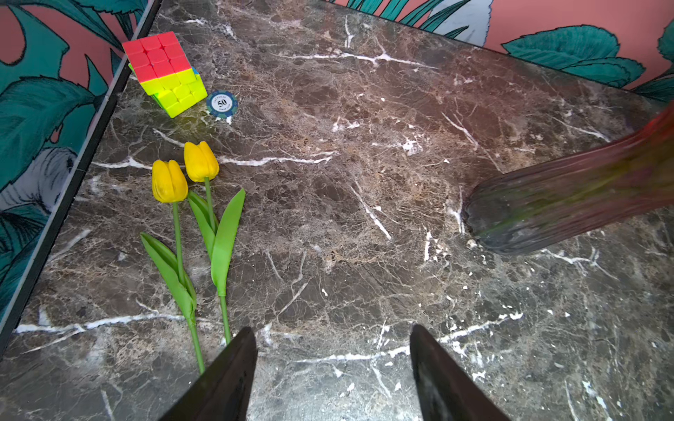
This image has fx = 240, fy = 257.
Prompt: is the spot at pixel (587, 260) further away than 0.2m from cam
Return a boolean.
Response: True

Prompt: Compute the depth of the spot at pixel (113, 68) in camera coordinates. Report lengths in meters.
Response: 0.344m.

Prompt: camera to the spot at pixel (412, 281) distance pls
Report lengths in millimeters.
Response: 304mm.

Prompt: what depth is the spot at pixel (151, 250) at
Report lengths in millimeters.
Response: 248mm.

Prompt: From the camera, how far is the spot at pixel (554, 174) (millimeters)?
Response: 240mm.

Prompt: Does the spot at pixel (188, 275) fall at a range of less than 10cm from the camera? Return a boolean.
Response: False

